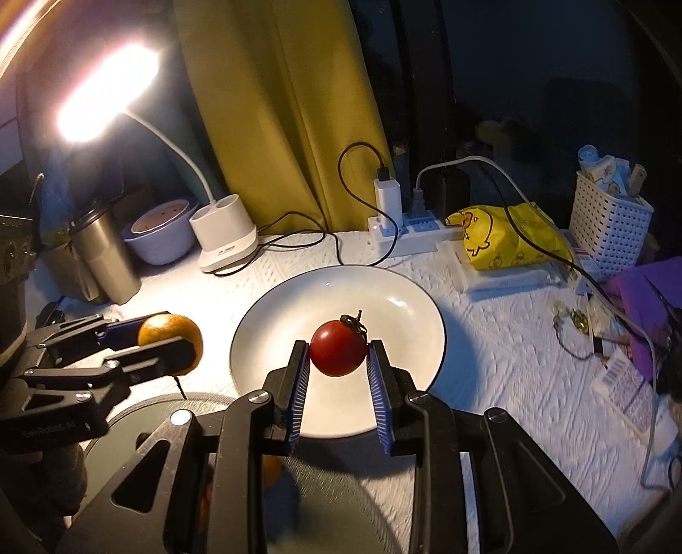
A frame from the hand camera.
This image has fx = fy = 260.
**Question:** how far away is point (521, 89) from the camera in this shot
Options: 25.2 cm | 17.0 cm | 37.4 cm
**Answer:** 25.2 cm

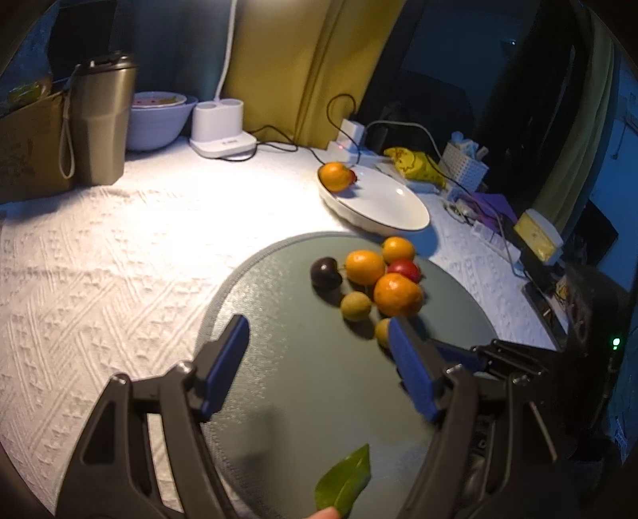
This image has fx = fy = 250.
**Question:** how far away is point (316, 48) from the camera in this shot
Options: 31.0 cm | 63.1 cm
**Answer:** 31.0 cm

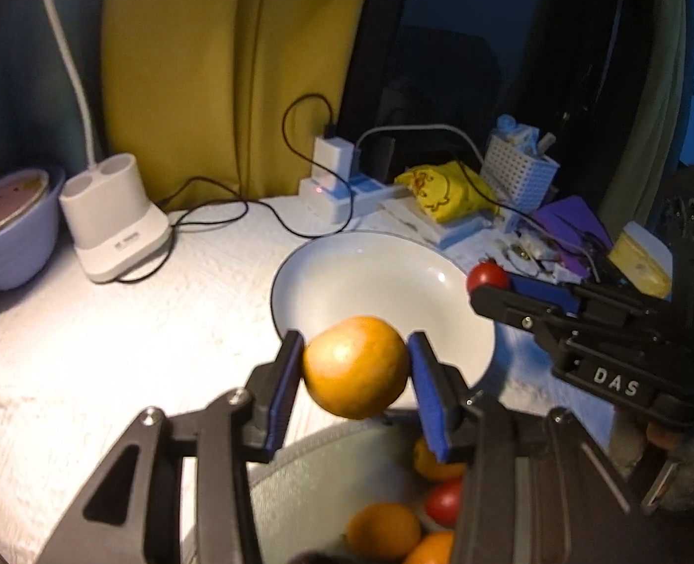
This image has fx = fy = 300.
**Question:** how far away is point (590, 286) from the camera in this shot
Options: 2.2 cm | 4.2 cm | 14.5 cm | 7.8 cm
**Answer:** 14.5 cm

